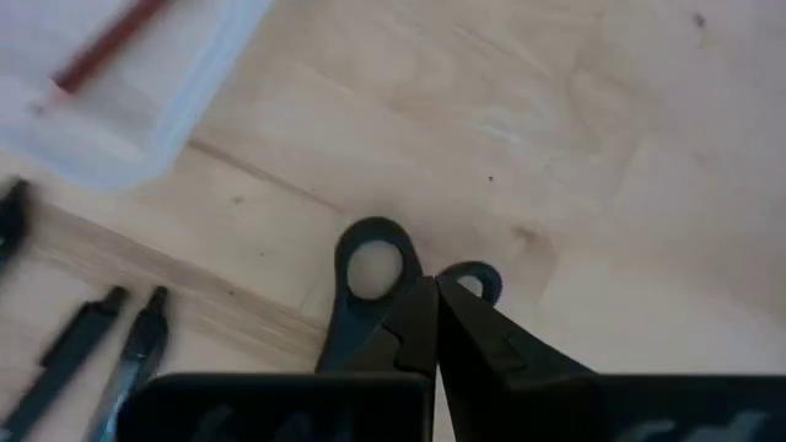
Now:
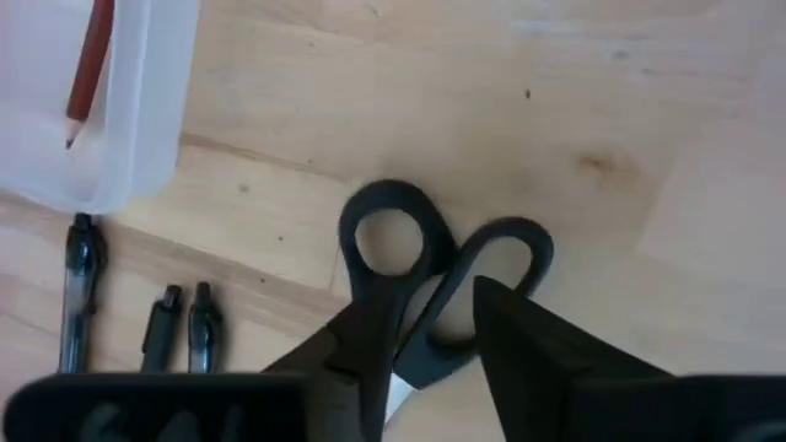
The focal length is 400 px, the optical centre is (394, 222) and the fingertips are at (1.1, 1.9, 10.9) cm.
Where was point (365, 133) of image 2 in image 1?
[366, 177]
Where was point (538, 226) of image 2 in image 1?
[493, 269]
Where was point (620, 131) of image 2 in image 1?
[541, 216]
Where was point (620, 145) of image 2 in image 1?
[541, 225]
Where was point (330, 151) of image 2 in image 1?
[329, 185]
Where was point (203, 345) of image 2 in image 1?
[138, 356]
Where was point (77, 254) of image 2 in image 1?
out of view
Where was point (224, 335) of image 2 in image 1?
[166, 346]
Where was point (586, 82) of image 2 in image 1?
[524, 180]
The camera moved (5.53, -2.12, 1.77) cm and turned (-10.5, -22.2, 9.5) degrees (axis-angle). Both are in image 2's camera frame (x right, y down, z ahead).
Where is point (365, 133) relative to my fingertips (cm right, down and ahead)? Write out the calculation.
Match in image 1: (366, 177)
Lens distortion: small
Without the rotation = (366, 177) rotated by (10.5, 22.2, -9.5) degrees = (513, 88)
Parallax in x = 513 - 365 = 148 px
Pixels from centre = 513 - 394 = 119 px
Depth = (focal length * move right - pixels from centre * move ahead) / parallax = (400 * 5.53 - 119 * 1.77) / 148 = (2212 - 210.63) / 148 = 2001.37 / 148 = 13.5 cm
Right of the camera = (x - centre x) * depth / focal length = (365 - 394) * 13.5 / 400 = -1.0 cm
Down from the camera = (y - centre y) * depth / focal length = (133 - 222) * 13.5 / 400 = -3.0 cm
From the fingertips = (right, down, depth) - fingertips = (-1.0, -3.0, 13.5) - (1.1, 1.9, 10.9) = (-2.1, -4.9, 2.6) cm
Is that point where the fingertips would close? no
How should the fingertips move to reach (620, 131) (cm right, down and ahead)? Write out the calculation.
Match in image 1: (541, 216)
Lens distortion: small
Without the rotation = (541, 216) rotated by (10.5, 22.2, -9.5) degrees = (756, 81)
Parallax in x = 756 - 620 = 136 px
Pixels from centre = 756 - 394 = 362 px
Depth = (focal length * move right - pixels from centre * move ahead) / parallax = (400 * 5.53 - 362 * 1.77) / 136 = (2212 - 640.74) / 136 = 1571.26 / 136 = 11.6 cm
Right of the camera = (x - centre x) * depth / focal length = (620 - 394) * 11.6 / 400 = 6.6 cm
Down from the camera = (y - centre y) * depth / focal length = (131 - 222) * 11.6 / 400 = -2.6 cm
From the fingertips = (right, down, depth) - fingertips = (6.6, -2.6, 11.6) - (1.1, 1.9, 10.9) = (5.5, -4.5, 0.7) cm
Is that point where the fingertips would close? no
